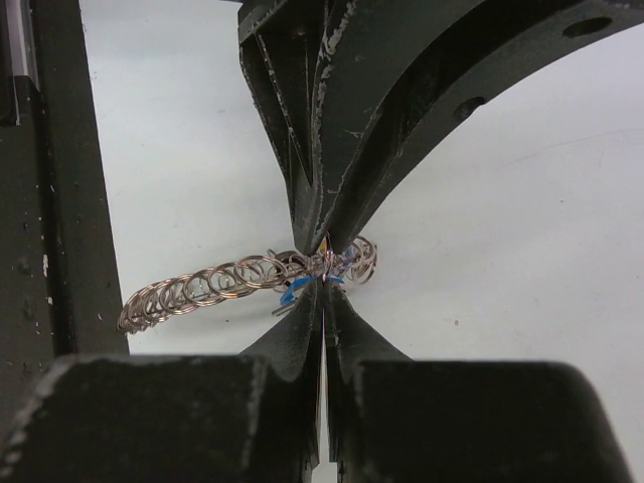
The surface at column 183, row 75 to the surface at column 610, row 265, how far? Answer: 43.8 centimetres.
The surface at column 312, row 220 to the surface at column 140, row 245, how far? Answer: 20.1 centimetres.
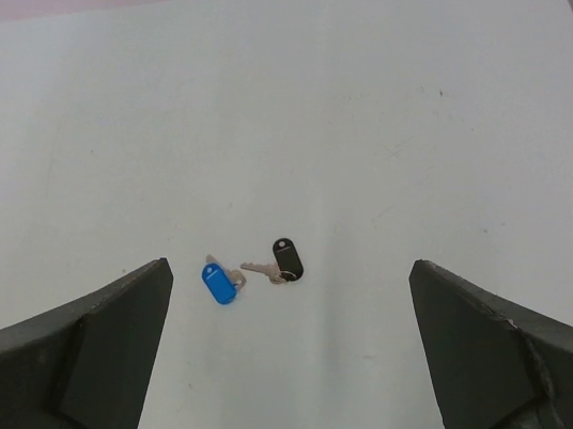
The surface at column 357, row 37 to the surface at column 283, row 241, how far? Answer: 29.4 centimetres.
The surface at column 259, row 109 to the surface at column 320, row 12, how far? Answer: 17.8 centimetres.
